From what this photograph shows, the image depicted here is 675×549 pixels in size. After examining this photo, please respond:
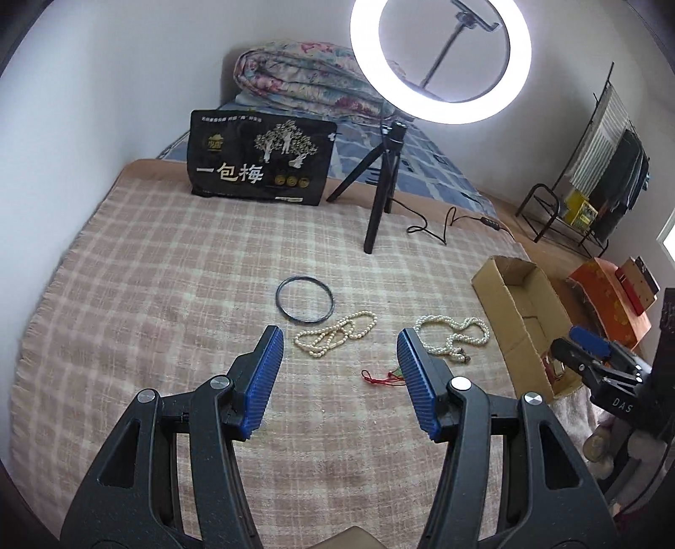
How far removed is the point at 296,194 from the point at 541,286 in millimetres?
497

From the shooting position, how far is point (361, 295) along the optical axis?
333mm

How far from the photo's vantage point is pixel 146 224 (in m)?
0.31

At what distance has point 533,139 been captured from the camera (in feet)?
4.68

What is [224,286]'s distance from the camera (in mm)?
286

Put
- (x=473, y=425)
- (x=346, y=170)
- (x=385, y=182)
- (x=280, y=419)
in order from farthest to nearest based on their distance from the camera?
(x=346, y=170) → (x=385, y=182) → (x=280, y=419) → (x=473, y=425)

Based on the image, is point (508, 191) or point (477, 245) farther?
point (508, 191)

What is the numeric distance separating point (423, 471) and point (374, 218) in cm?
34.7

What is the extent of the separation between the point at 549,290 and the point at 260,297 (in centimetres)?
50.6

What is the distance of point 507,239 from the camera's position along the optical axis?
590 mm

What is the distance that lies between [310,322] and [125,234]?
0.990 ft

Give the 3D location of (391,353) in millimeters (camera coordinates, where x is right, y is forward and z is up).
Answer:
(62, 286, -101)

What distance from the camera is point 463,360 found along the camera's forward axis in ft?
0.97

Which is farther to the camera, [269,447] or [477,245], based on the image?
[477,245]

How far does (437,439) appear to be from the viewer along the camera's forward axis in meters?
0.06

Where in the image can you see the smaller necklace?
[336,334]

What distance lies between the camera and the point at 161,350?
0.683ft

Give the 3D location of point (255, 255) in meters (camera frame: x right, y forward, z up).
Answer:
(-0.110, 0.331, 0.015)
